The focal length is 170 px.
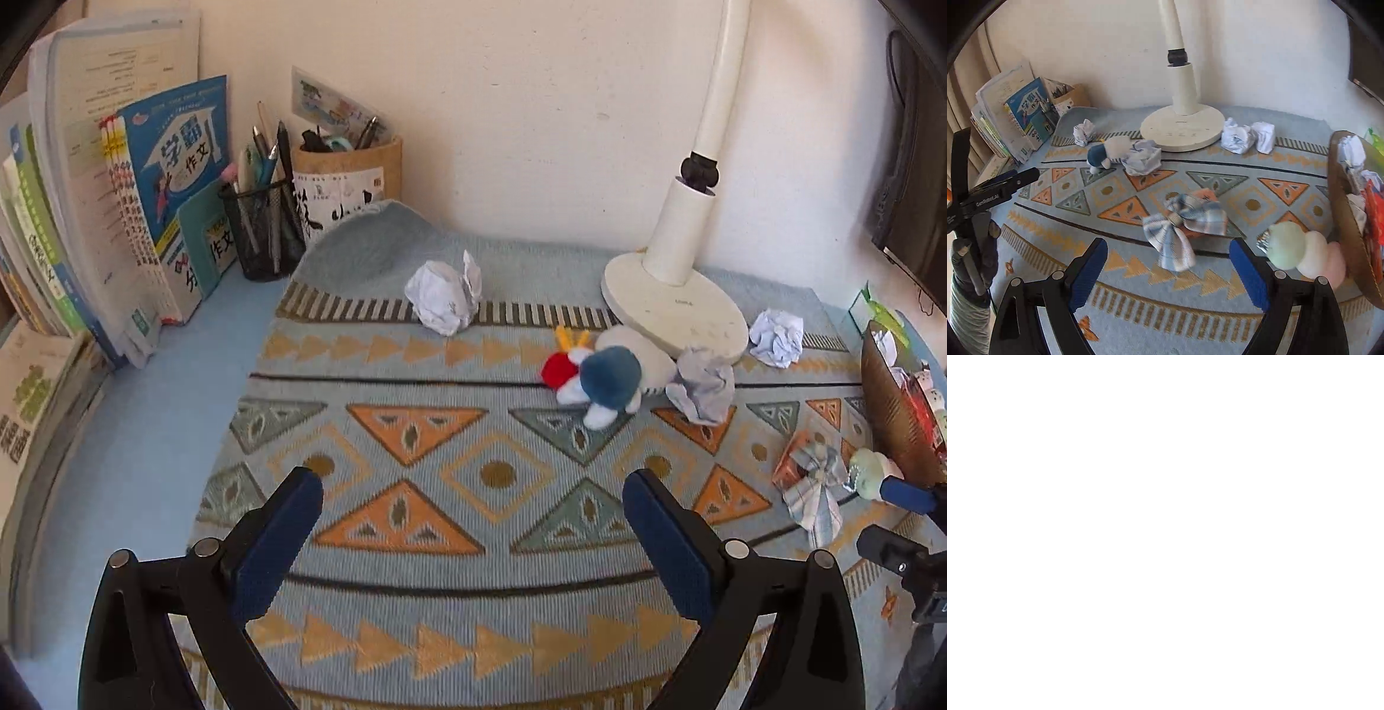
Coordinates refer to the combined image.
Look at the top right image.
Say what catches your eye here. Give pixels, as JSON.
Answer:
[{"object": "brown basket", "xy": [1343, 217]}]

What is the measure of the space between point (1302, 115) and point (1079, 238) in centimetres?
49.9

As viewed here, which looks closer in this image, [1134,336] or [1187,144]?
[1134,336]

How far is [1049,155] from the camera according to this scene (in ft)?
1.167

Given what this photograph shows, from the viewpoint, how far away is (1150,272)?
0.160 meters

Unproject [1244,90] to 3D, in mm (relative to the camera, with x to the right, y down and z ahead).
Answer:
(166, -222, 284)

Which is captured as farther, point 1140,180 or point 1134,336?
point 1140,180

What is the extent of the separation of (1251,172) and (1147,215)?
0.494 ft

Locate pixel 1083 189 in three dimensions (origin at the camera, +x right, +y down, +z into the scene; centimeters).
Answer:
(-13.6, -0.7, 25.2)

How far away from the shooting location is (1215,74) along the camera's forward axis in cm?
27.7

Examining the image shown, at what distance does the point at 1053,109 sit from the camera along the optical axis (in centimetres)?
36.0

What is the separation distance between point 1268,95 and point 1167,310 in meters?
0.415

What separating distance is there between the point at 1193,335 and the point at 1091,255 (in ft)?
0.395

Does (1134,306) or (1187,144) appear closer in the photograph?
(1134,306)

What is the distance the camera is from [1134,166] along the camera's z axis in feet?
0.709

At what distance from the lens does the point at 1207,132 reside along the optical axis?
254mm

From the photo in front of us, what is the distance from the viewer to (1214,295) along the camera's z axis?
0.438 ft

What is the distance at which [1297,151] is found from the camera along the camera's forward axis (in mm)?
218
